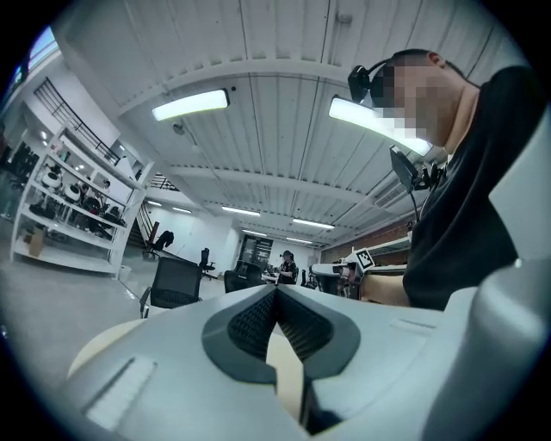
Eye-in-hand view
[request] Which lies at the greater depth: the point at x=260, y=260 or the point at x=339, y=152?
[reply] The point at x=260, y=260
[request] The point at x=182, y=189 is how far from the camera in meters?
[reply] About 3.5 m
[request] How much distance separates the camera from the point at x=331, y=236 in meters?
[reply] About 4.9 m
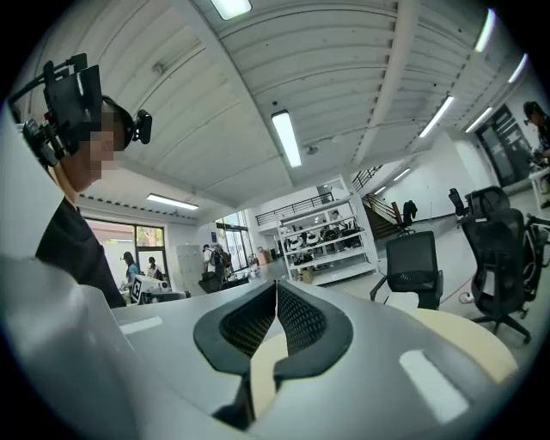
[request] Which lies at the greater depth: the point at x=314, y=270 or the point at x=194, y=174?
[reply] The point at x=314, y=270
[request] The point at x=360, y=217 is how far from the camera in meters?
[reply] About 2.9 m
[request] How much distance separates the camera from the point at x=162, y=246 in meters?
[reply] About 3.2 m
